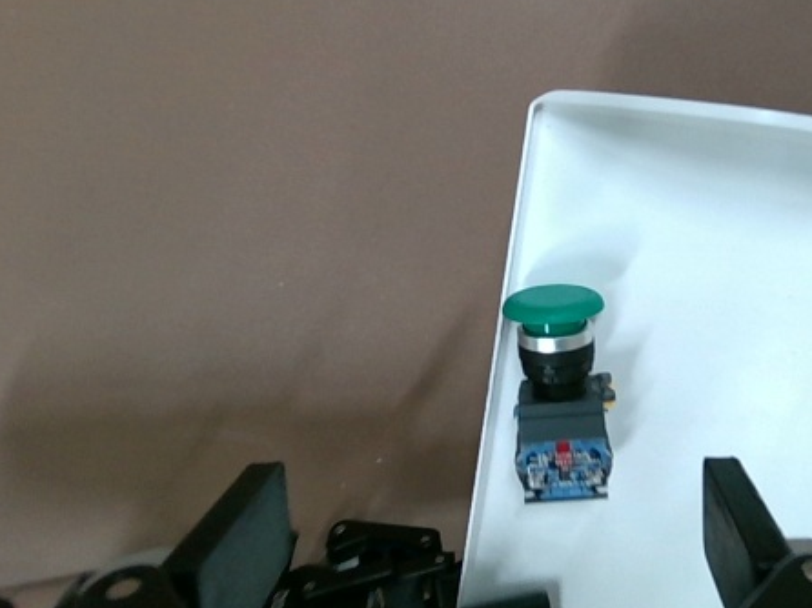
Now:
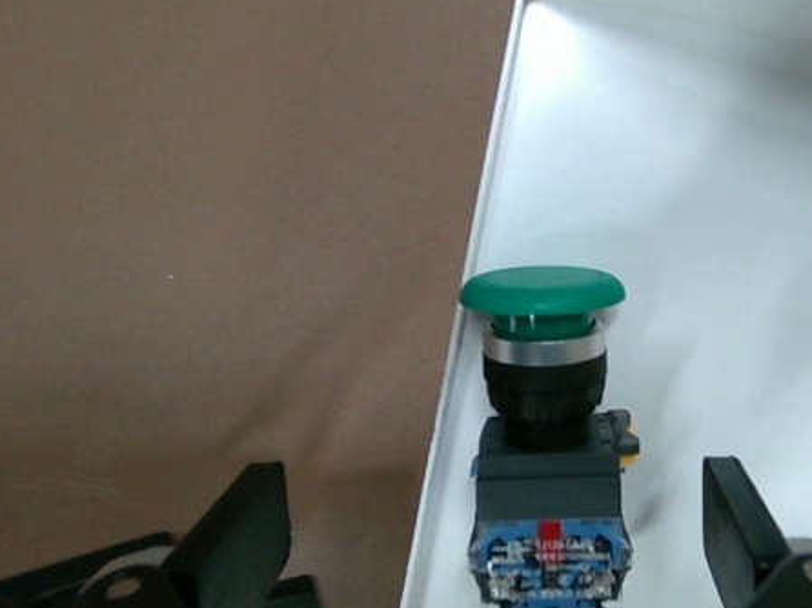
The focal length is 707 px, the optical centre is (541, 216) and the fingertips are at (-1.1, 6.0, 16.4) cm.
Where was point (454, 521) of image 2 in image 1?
[506, 436]
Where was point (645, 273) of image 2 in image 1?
[621, 279]
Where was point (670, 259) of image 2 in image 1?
[635, 274]
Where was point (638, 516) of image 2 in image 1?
[617, 438]
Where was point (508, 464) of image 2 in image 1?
[536, 409]
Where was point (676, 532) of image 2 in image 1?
[641, 446]
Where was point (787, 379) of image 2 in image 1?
[712, 349]
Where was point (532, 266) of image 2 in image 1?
[545, 285]
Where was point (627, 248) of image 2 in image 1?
[608, 263]
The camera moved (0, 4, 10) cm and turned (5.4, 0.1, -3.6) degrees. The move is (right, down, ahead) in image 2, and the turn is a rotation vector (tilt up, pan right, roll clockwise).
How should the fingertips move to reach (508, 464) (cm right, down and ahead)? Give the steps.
Match in image 1: (536, 409)
Lens distortion: small, but the parallax is too slight for a reliable depth
Depth ~ 16.8 cm
Right of the camera = (x - centre x) * depth / focal length = (508 - 541) * 16.8 / 707 = -0.8 cm
Down from the camera = (y - centre y) * depth / focal length = (464 - 216) * 16.8 / 707 = 5.9 cm
Offset = (right, down, depth) - fingertips = (-0.8, 5.9, 16.8) - (-1.1, 6.0, 16.4) = (0.3, -0.1, 0.4) cm
Between the fingers? yes
